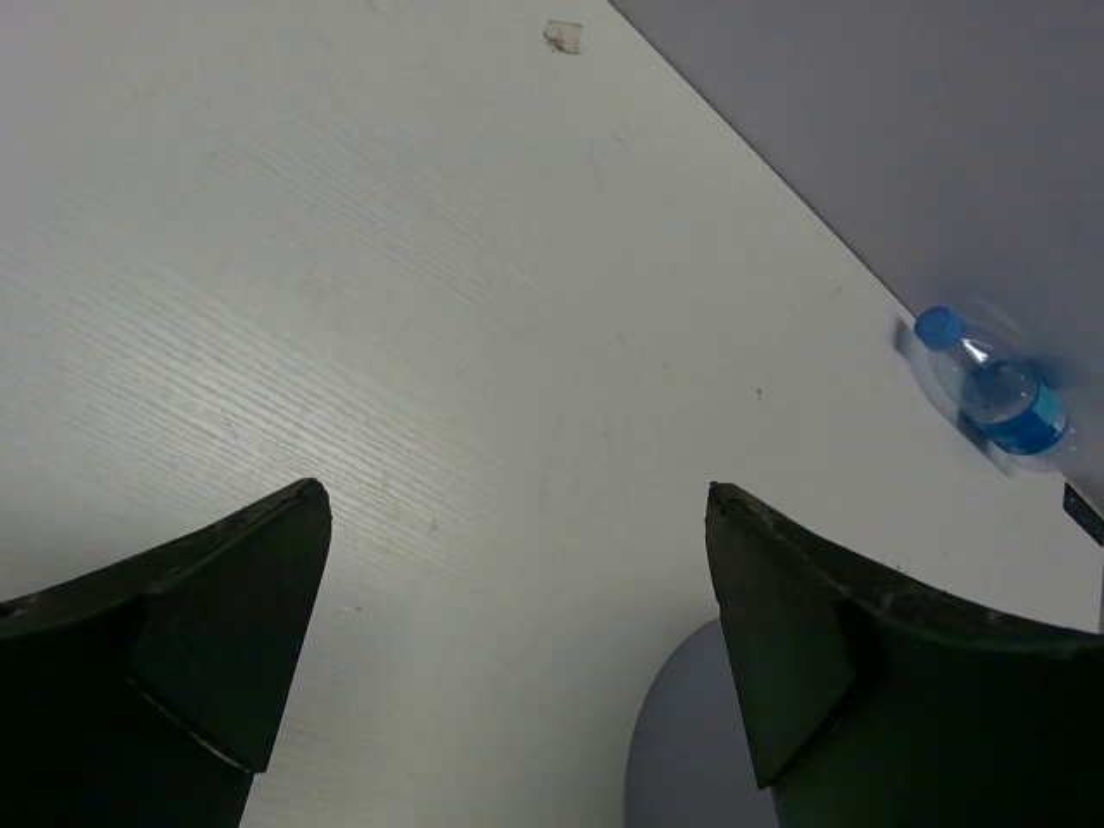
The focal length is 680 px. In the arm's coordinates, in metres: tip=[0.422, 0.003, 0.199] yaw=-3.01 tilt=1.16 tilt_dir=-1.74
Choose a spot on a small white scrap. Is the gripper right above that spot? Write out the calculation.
Small white scrap: pixel (564, 35)
Going straight down, the gripper lands at: (295, 520)
Error right in the picture ≈ 0.134 m
Error up in the picture ≈ 0.296 m
Picture right, in the arm's axes = (cos(yaw), sin(yaw)) = (cos(-3.01), sin(-3.01)) = (-0.991, -0.131)
Picture up, in the arm's axes = (-sin(yaw), cos(yaw)) = (0.131, -0.991)
Move = error right · picture right + error up · picture up = 0.134 · (-0.991, -0.131) + 0.296 · (0.131, -0.991) = (-0.094, -0.311) m
Target = tip + move = (0.422, 0.003) + (-0.094, -0.311) = (0.328, -0.308) m
Distance to move = √((-0.094)² + (-0.311)²) = 0.325 m
Lined up (within 0.02 m)? 0.325 ≥ 0.02, so no
